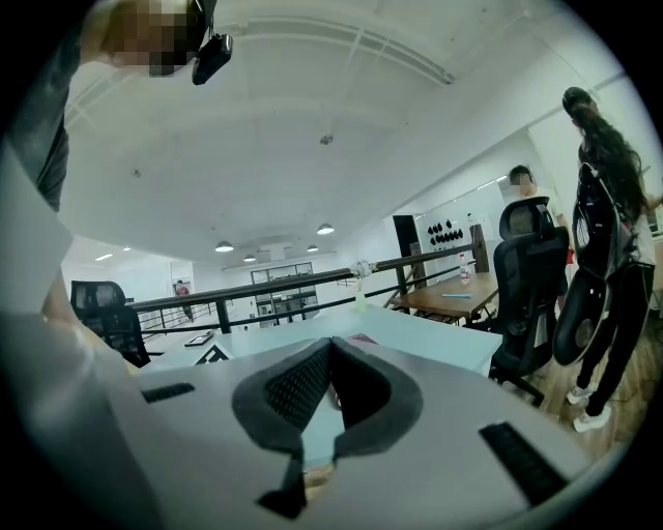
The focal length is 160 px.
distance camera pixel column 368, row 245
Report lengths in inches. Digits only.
199.5
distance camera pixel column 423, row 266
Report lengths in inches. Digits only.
122.1
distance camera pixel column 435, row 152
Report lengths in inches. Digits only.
73.9
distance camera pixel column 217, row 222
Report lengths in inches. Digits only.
155.8
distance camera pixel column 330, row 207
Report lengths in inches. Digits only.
195.8
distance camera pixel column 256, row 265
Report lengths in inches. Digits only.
261.2
